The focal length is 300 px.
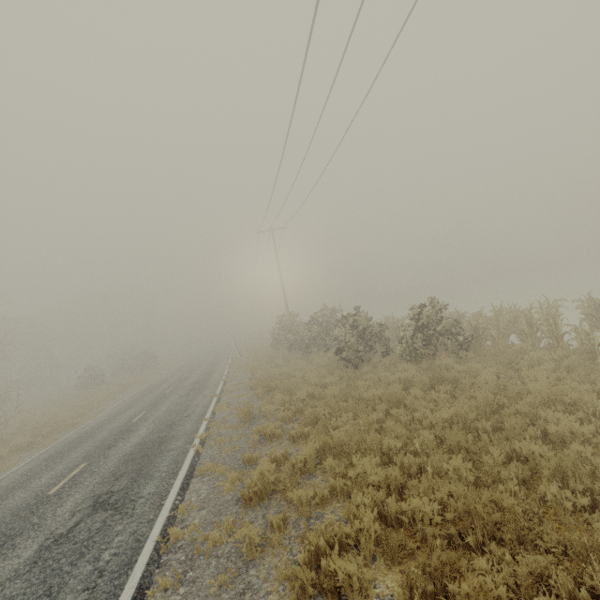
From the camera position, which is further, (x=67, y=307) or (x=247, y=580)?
(x=67, y=307)

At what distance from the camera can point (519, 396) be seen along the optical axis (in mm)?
7484

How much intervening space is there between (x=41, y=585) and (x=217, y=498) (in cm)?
290

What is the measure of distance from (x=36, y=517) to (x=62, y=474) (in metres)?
2.66

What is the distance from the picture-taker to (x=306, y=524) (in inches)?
193

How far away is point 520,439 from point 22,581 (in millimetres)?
9037

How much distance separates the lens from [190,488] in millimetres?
7059

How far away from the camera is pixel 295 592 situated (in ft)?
11.7

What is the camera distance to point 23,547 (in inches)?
230

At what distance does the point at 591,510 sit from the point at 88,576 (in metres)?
7.55

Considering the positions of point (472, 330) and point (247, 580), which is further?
point (472, 330)

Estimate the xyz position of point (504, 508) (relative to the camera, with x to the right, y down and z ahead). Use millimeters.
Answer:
(2787, 2838, 4082)

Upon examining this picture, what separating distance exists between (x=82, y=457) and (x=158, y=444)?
115 inches

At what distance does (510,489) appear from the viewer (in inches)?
183

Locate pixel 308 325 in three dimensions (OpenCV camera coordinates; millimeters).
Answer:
(640, 1853, 21562)

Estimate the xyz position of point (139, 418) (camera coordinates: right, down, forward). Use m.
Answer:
(-7.57, 5.59, 14.13)

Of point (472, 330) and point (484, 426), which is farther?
point (472, 330)

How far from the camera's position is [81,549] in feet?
17.8

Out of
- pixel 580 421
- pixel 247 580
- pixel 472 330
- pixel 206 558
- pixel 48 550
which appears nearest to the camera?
pixel 247 580

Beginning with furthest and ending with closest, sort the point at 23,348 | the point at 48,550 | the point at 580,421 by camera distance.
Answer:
the point at 23,348 → the point at 580,421 → the point at 48,550

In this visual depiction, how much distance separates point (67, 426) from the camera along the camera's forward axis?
1691 cm

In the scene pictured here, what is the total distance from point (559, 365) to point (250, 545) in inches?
404

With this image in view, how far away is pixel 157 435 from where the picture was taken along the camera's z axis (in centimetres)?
1102
